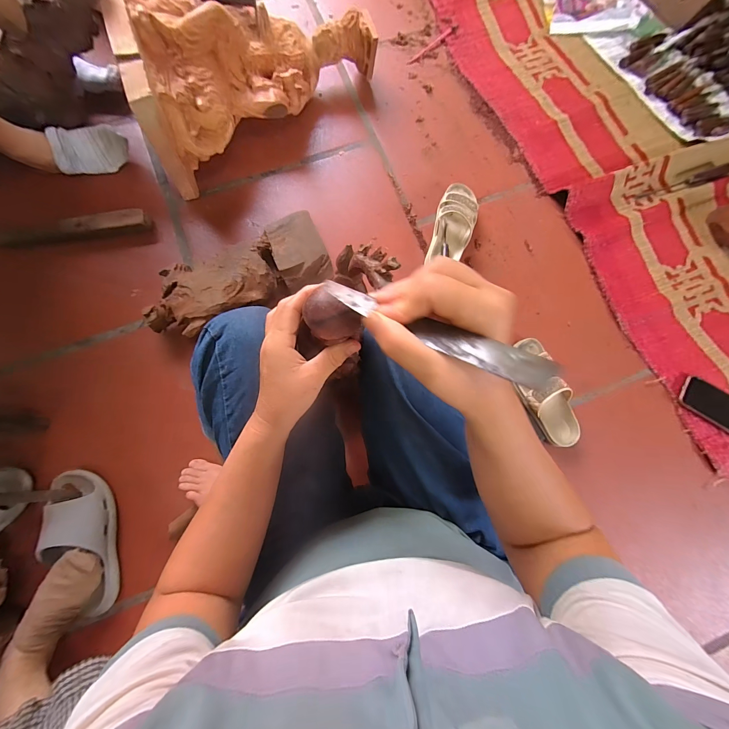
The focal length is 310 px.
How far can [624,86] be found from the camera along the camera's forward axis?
2.603 feet

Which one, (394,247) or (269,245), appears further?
(394,247)

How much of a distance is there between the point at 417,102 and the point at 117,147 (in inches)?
27.77

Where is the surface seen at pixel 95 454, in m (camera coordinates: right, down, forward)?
(-0.549, 0.184, 0.630)

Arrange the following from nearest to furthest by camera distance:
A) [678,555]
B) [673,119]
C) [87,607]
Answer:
[87,607], [678,555], [673,119]

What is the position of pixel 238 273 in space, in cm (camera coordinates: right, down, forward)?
(-24.5, -17.7, 60.1)

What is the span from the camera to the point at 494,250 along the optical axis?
0.719 m

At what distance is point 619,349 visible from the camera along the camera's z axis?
2.227 feet

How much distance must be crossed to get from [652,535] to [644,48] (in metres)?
1.192

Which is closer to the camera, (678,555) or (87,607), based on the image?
(87,607)

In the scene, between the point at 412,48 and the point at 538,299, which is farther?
the point at 412,48

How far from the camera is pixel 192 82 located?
1.931 ft

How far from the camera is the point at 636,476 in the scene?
652mm

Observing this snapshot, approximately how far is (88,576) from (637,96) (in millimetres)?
1569

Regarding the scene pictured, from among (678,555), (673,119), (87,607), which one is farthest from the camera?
(673,119)

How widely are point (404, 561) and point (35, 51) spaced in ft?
3.387

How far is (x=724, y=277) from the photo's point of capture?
0.714m

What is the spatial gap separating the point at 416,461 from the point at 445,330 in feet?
0.751

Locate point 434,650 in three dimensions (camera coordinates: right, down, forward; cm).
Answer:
(4.7, 19.1, 20.6)

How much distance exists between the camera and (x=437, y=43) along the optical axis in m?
0.801

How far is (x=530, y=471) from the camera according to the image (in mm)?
254

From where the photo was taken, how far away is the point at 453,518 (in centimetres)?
37.3

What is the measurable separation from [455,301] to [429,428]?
0.219m
